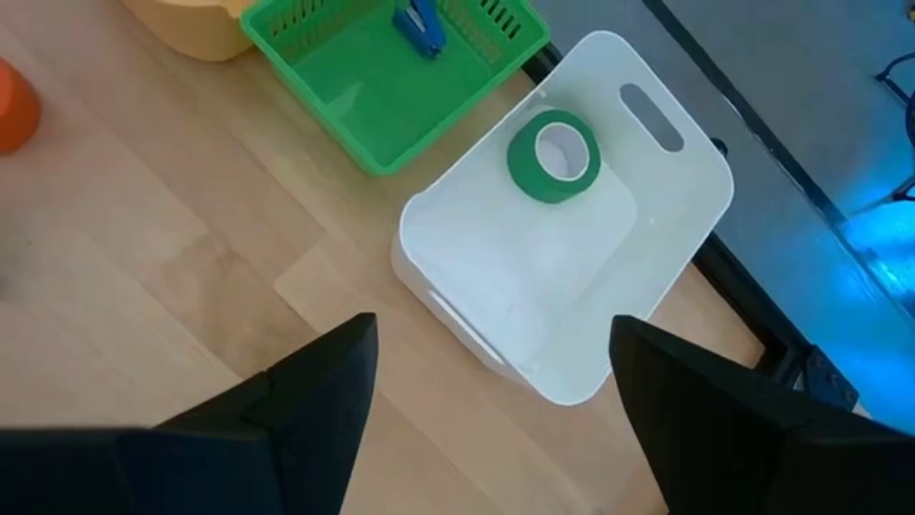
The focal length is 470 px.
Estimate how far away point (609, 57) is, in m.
0.290
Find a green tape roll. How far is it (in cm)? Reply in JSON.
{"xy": [555, 155], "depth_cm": 32.9}
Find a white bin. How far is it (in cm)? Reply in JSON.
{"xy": [651, 228], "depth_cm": 34.2}
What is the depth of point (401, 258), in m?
0.250
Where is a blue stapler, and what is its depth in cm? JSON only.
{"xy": [419, 26], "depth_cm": 30.9}
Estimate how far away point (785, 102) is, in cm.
168.8
